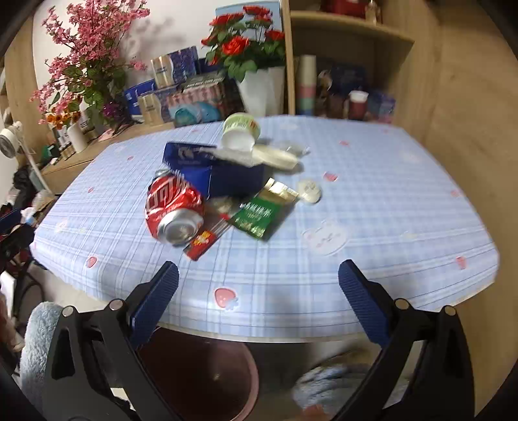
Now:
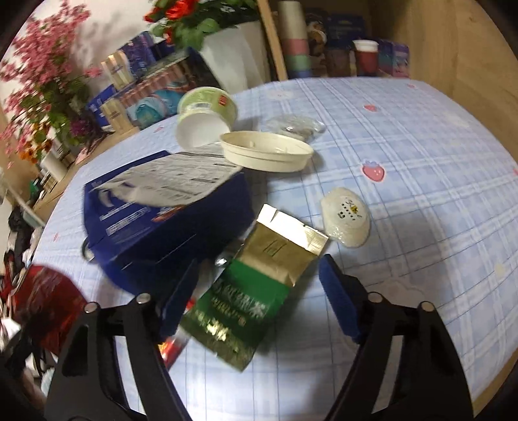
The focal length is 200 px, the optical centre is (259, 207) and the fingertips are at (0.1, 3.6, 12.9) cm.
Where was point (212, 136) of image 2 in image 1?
[242, 144]
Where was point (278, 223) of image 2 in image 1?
[275, 187]
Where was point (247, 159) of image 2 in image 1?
[265, 158]
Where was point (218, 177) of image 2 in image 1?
[253, 162]
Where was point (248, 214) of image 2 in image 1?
[259, 185]
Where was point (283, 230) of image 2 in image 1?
[278, 189]
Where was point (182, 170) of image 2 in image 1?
[233, 155]
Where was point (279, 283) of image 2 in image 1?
[276, 204]
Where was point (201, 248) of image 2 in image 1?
[233, 193]
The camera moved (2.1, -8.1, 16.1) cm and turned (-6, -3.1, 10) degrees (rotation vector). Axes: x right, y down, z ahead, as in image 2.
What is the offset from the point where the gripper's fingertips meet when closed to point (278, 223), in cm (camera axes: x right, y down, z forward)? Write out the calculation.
Same point in image 1: (275, 187)
Lens distortion: small
Without the rotation = (275, 187) rotated by (6, 3.1, -10) degrees = (281, 162)
Disparity in y = 162 - 223 = -61 px
Pixels from centre = 162 - 207 = -45 px
Depth = (focal length × move down - pixels from centre × move ahead) / disparity = (200 × (-8.1) - (-45) × 16.1) / (-61) = (-1620 - (-724.5)) / (-61) = -895.5 / (-61) = 14.7 cm
Right of the camera = (x - centre x) × depth / focal length = (278 - 259) × 14.7 / 200 = 1.4 cm
Down from the camera = (y - centre y) × depth / focal length = (223 - 207) × 14.7 / 200 = 1.2 cm
From the fingertips = (right, down, depth) - fingertips = (1.4, 1.2, 14.7) - (0.1, 3.6, 12.9) = (1.3, -2.4, 1.8) cm
Between the fingers? no
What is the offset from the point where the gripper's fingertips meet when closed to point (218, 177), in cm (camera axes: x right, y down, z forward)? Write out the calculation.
Same point in image 1: (253, 162)
Lens distortion: small
Without the rotation = (253, 162) rotated by (6, 3.1, -10) degrees = (254, 140)
Disparity in y = 140 - 177 = -37 px
Pixels from centre = 140 - 207 = -67 px
Depth = (focal length × move down - pixels from centre × move ahead) / disparity = (200 × (-8.1) - (-67) × 16.1) / (-37) = (-1620 - (-1078.7)) / (-37) = -541.3 / (-37) = 14.6 cm
Right of the camera = (x - centre x) × depth / focal length = (218 - 259) × 14.6 / 200 = -3.0 cm
Down from the camera = (y - centre y) × depth / focal length = (177 - 207) × 14.6 / 200 = -2.2 cm
From the fingertips = (right, down, depth) - fingertips = (-3.0, -2.2, 14.6) - (0.1, 3.6, 12.9) = (-3.1, -5.8, 1.7) cm
Between the fingers? no
